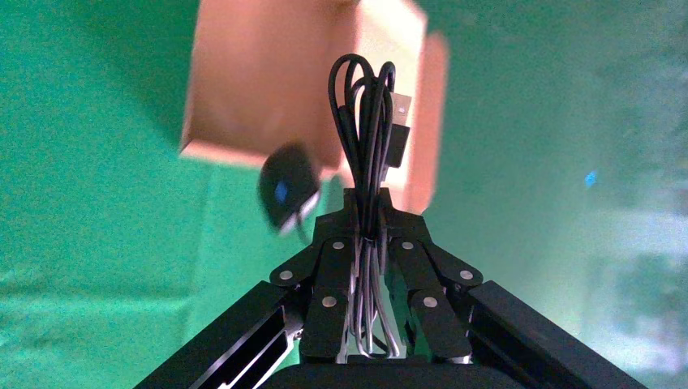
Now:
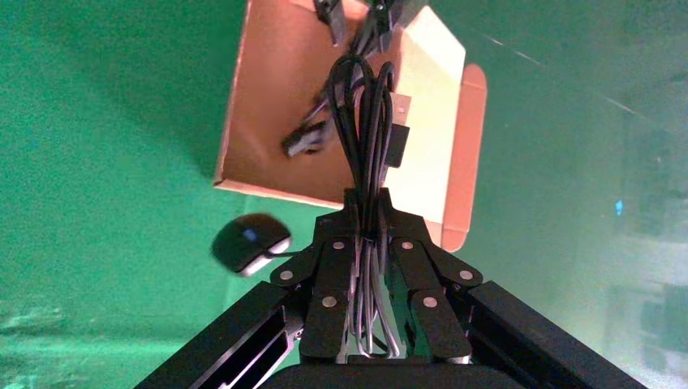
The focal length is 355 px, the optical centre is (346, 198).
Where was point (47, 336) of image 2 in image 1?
[28, 294]
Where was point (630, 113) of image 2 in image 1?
[604, 87]
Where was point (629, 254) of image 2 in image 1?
[604, 224]
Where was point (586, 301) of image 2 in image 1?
[561, 268]
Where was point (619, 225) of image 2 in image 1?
[592, 196]
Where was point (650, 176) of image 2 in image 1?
[624, 148]
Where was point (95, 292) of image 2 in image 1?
[73, 252]
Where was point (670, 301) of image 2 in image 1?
[644, 270]
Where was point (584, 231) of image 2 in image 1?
[558, 201]
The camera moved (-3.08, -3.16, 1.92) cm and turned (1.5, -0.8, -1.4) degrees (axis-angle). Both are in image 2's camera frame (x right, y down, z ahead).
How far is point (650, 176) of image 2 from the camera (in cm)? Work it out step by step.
Match in image 1: (624, 148)
Lens distortion: small
Without the rotation = (624, 148) rotated by (-1.5, 0.8, 1.4) degrees = (632, 164)
Disparity in x = 632 - 650 = -18 px
Pixels from centre = 632 - 346 = 286 px
Depth = (focal length * move right - pixels from centre * move ahead) / disparity = (355 * (-3.08) - 286 * 1.92) / (-18) = (-1093.4 - 549.12) / (-18) = -1642.52 / (-18) = 91.3 cm
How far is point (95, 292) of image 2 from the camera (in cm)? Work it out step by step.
Match in image 1: (73, 252)
Lens distortion: small
Without the rotation = (73, 252) rotated by (-1.5, 0.8, 1.4) degrees = (78, 254)
Disparity in y = 254 - 292 = -38 px
Pixels from centre = 254 - 198 = 56 px
Depth = (focal length * move down - pixels from centre * move ahead) / disparity = (355 * (-3.16) - 56 * 1.92) / (-38) = (-1121.8 - 107.52) / (-38) = -1229.32 / (-38) = 32.4 cm
